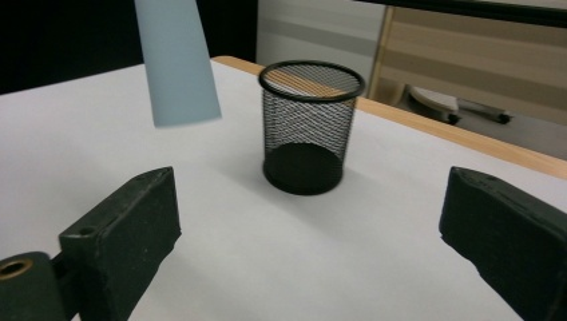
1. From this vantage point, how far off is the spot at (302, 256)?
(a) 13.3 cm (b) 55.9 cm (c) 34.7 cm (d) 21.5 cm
d
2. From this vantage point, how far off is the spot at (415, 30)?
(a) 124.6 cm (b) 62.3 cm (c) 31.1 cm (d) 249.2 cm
a
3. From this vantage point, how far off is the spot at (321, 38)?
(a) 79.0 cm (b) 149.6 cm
b
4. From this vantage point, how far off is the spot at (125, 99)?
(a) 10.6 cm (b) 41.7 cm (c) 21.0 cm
b
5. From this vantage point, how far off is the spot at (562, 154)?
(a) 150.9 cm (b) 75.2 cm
a
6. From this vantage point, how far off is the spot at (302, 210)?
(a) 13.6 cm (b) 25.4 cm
b
